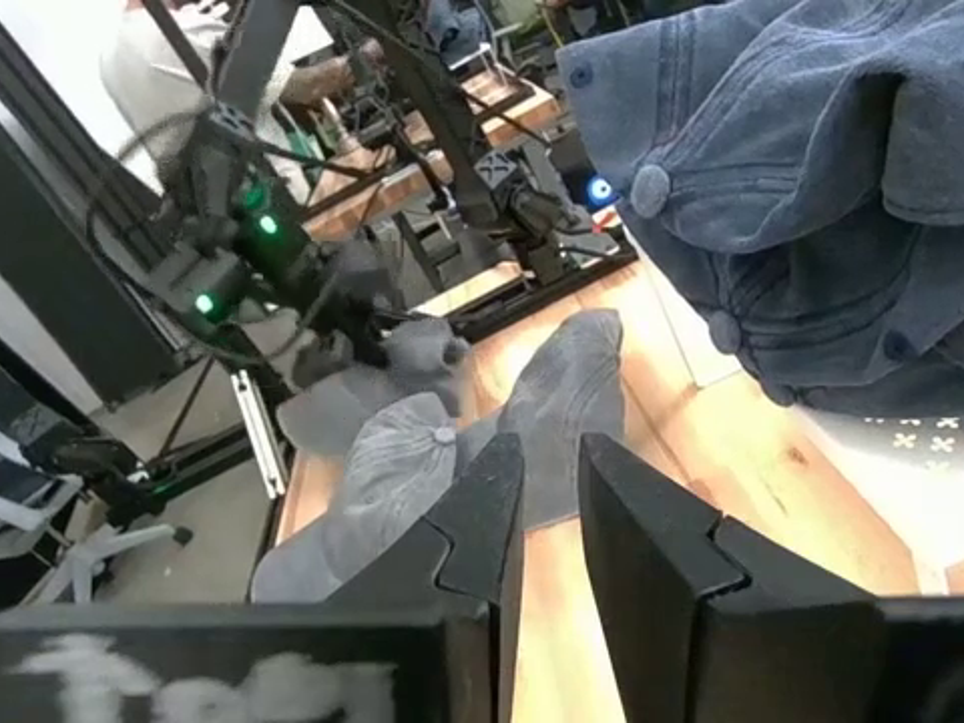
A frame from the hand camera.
> Relative to my fingertips, how far to the side is the top button at (649, 193) (centimeters)? Format: JSON Positive means right.
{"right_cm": 4.0}
> distance camera the top button at (649, 193)
Measure in centimeters. Format: JSON
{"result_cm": 21.9}
> Is moving up or moving down in the wrist cam view what aims the gripper at the top button at (649, 193)? Format: JSON
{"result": "up"}
